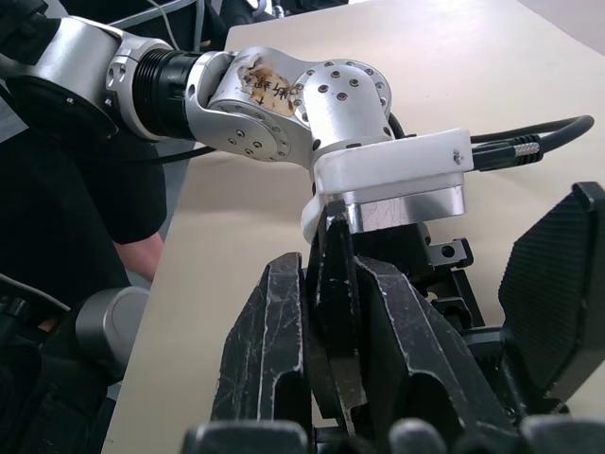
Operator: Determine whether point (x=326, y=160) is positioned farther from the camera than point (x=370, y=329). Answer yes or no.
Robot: Yes
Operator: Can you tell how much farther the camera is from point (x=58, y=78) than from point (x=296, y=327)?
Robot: Compared with point (x=296, y=327), point (x=58, y=78) is farther from the lens by 0.166 meters.
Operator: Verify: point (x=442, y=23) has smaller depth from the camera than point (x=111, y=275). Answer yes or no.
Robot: Yes
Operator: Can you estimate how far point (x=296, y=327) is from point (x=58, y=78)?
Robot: Point (x=58, y=78) and point (x=296, y=327) are 0.250 meters apart.
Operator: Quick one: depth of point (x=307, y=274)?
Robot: Relative to the camera, point (x=307, y=274) sits at a depth of 0.080 meters.
